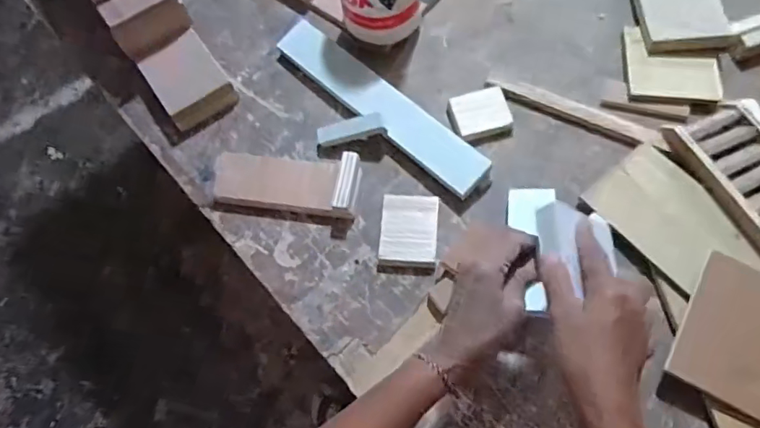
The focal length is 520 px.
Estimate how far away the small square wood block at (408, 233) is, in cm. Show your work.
Opposite edges: (408, 195), (408, 272)
Physical size ≈ 8.2 cm
Apparent size = 272 - 195 = 77 px
Depth = focal length * physical size / apparent size = 520 * 8.2 / 77 = 55.4 cm
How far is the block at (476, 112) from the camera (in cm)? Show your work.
Opposite edges: (450, 124), (509, 107)
Physical size ≈ 7.1 cm
Apparent size = sqrt((509 - 450)^2 + (124 - 107)^2) = 61 px
Depth = focal length * physical size / apparent size = 520 * 7.1 / 61 = 60.5 cm
